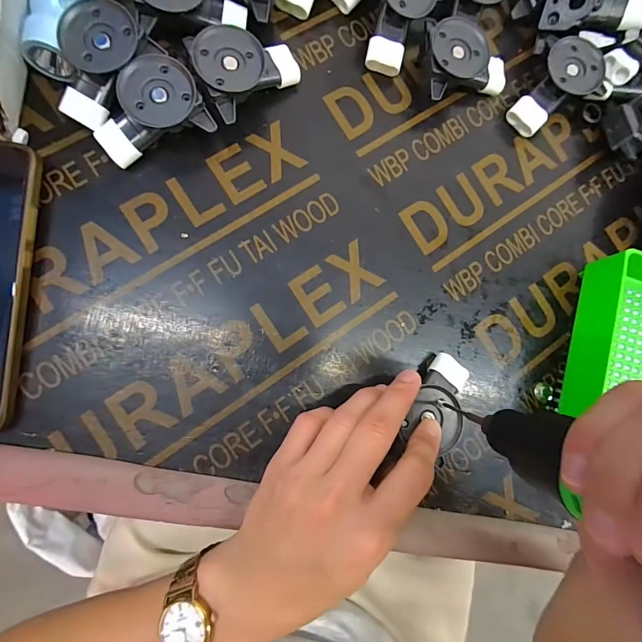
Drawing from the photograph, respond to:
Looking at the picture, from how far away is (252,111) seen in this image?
24.1 centimetres

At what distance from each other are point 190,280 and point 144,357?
5.5cm

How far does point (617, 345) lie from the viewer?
25.8 cm

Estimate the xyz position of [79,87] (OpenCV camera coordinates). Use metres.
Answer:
(-0.145, -0.140, 0.210)

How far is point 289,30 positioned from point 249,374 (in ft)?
0.808

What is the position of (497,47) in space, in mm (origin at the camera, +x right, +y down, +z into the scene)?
(140, -217, 279)

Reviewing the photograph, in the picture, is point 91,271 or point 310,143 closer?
point 91,271

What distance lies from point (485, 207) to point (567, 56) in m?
0.120

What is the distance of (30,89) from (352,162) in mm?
209

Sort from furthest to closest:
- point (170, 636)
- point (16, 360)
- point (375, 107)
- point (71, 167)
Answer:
1. point (375, 107)
2. point (71, 167)
3. point (16, 360)
4. point (170, 636)

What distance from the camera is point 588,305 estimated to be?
247mm

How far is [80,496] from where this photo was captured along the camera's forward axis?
0.193 m

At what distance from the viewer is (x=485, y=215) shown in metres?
0.263

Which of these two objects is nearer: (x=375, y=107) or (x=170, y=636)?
(x=170, y=636)

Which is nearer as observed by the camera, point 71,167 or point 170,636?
point 170,636

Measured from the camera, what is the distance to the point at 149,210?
8.89 inches

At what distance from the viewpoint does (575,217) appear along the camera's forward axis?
273 millimetres

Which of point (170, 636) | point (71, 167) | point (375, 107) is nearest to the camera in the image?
point (170, 636)

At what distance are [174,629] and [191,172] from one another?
10.16 inches

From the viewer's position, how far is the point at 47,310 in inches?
8.27

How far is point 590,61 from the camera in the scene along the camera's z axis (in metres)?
0.254

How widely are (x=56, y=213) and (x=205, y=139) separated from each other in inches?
4.07

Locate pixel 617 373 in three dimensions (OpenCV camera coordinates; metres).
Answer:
(0.215, 0.038, 0.254)
